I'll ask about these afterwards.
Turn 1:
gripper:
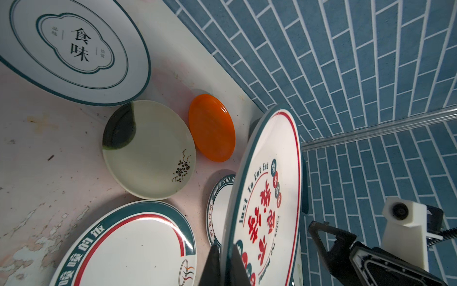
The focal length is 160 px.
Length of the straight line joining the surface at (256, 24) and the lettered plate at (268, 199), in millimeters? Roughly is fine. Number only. 417
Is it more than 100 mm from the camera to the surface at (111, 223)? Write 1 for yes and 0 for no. 1
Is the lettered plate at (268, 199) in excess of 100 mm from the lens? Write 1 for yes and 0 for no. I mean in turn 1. 1
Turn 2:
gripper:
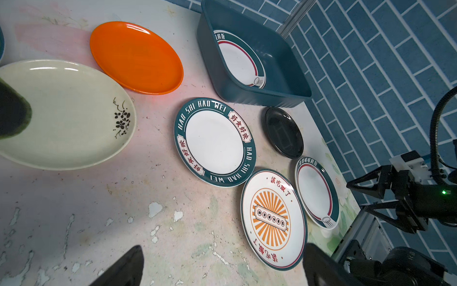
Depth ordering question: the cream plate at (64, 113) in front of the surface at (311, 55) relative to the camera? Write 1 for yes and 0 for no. 1
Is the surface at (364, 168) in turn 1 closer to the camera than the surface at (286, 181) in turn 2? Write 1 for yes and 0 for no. 0
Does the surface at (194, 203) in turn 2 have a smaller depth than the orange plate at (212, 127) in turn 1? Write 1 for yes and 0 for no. 1
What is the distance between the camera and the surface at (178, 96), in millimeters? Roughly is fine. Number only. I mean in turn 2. 337
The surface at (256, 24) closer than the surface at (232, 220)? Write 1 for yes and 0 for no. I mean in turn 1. 0
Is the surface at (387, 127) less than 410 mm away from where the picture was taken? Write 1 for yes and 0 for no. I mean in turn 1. 0
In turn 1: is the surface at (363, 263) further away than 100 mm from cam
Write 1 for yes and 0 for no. 1
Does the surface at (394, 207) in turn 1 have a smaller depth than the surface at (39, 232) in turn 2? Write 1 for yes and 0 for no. 0
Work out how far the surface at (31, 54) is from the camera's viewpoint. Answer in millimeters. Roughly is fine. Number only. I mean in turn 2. 229
